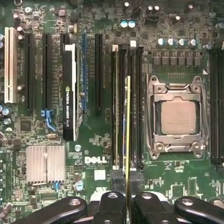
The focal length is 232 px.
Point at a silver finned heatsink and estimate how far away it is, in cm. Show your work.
Pixel: (46, 164)
Edges: (25, 163), (65, 163)
Size in pixels = 65 − 25 = 40 px
Actual size ≈ 4.4 cm
Depth = focal length × actual size ÷ size in pixels = 232 × 4.4 ÷ 40 = 25.5 cm
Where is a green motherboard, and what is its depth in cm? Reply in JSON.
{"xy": [181, 183], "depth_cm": 28.6}
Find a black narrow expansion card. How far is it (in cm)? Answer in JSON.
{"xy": [69, 92], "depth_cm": 20.8}
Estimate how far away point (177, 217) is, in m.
0.106
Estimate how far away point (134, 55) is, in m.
0.277
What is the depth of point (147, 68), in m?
0.285
